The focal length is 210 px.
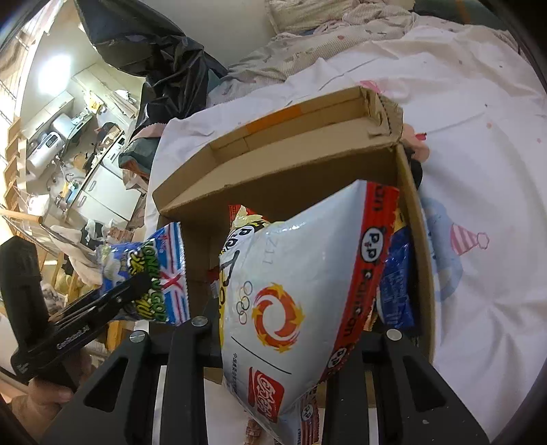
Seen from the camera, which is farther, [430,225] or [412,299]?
[430,225]

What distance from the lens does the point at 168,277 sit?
176 mm

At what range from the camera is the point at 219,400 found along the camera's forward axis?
0.696ft

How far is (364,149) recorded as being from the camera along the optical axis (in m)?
0.136

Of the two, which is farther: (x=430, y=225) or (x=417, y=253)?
(x=430, y=225)

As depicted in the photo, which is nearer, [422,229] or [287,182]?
[422,229]

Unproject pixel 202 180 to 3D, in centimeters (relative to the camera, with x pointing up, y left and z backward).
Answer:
(7.2, 9.5, -30.6)

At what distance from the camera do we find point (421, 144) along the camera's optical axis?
222 millimetres

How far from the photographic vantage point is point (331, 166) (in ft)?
0.523

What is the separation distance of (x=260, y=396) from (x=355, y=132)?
0.717ft

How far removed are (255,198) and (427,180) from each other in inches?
8.59

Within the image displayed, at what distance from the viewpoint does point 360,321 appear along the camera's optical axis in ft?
0.155

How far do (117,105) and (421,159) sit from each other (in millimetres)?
3360

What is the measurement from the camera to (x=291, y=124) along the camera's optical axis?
11.93 inches

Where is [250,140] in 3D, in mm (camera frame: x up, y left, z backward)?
(150, 25, -340)

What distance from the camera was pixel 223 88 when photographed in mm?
784

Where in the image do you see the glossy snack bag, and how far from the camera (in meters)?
(301, 274), 0.050 meters

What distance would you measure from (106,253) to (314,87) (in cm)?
60.5
